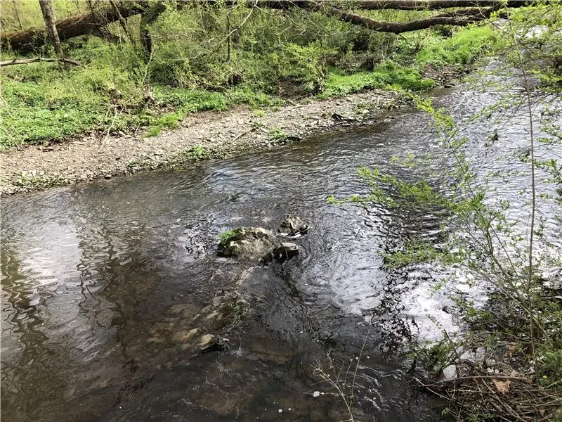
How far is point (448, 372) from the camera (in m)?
4.113
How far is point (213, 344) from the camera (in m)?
4.742
